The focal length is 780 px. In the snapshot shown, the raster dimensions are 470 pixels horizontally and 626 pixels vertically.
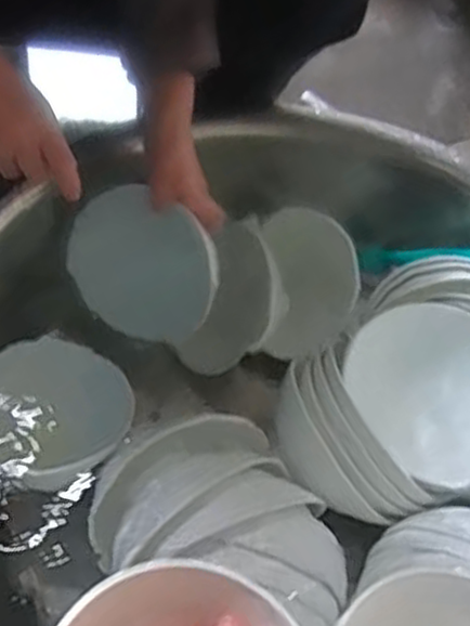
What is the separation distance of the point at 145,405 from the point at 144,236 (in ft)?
0.597

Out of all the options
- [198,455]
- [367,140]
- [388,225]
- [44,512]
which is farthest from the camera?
[388,225]

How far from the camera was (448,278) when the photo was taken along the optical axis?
0.827 m

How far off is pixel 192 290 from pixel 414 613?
13.70 inches

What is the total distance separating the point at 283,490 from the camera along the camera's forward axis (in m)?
0.690

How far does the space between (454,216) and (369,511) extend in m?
0.435

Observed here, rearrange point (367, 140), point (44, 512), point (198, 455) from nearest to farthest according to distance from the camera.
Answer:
point (44, 512)
point (198, 455)
point (367, 140)

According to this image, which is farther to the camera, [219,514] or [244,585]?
[219,514]

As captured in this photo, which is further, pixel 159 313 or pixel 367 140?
pixel 367 140

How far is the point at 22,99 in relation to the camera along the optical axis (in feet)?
1.897

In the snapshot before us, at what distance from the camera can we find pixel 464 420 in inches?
30.36

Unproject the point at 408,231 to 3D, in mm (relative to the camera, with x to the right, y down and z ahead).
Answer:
(222, -106, 1011)

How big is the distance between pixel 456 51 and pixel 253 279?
76.3cm

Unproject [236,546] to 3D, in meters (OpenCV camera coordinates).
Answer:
(0.001, 0.188, 0.647)

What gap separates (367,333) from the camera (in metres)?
0.795

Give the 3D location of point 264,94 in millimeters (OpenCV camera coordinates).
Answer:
(32, -239, 845)

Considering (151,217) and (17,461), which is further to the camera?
(151,217)

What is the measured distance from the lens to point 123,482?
68.3cm

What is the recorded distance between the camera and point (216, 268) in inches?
30.52

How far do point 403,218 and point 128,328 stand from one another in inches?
15.94

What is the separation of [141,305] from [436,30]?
818 millimetres

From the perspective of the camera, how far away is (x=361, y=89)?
4.111ft

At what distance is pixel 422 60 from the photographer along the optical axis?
129.5 cm
